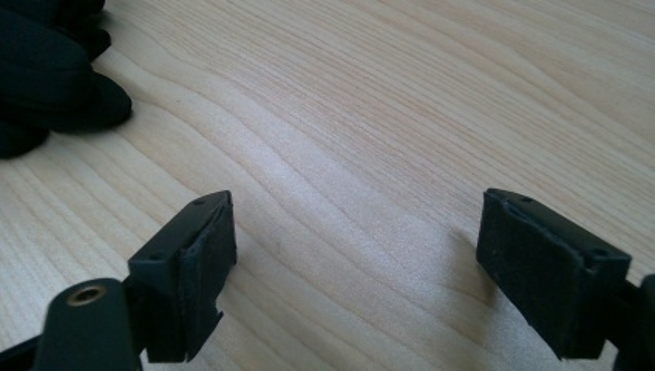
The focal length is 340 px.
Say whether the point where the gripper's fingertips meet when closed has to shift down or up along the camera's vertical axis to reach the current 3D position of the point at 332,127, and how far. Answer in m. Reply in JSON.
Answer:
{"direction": "up", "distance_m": 0.029}

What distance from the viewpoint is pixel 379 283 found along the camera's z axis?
100mm

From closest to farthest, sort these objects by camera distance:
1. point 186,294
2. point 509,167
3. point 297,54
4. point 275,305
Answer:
point 186,294 < point 275,305 < point 509,167 < point 297,54

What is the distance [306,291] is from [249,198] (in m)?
0.04

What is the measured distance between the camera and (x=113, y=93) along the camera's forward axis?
0.13 meters

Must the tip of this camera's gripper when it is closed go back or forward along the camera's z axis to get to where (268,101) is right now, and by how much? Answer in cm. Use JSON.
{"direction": "forward", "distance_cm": 2.4}

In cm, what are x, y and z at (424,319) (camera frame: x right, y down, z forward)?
(2.8, 3.8, 9.5)

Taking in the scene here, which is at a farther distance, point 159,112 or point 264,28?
point 264,28

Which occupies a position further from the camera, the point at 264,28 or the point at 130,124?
the point at 264,28

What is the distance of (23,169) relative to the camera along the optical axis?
12.0cm

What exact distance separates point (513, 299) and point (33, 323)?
12.8cm

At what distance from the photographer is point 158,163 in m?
0.12

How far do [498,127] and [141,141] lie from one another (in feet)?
0.45

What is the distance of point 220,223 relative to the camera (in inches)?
3.09

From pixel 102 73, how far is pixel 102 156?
46 mm

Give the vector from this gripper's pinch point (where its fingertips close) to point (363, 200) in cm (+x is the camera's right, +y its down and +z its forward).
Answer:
(0.4, -0.1, 0.2)

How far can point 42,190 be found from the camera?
0.12 m

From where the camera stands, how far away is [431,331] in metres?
0.09

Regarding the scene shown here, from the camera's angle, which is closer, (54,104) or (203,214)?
(203,214)

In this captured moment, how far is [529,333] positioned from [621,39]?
0.485ft

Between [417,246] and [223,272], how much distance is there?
0.06 metres

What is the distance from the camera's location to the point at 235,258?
0.334ft

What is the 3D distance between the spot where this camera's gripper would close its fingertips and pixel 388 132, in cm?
3.5

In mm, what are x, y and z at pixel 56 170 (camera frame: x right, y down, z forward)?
(-97, -5, 120)

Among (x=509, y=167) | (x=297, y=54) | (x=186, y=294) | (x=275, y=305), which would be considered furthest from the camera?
(x=297, y=54)

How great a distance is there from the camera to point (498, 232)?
80 millimetres

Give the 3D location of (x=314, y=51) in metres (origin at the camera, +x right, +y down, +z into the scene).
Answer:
(-0.006, -0.060, 0.151)
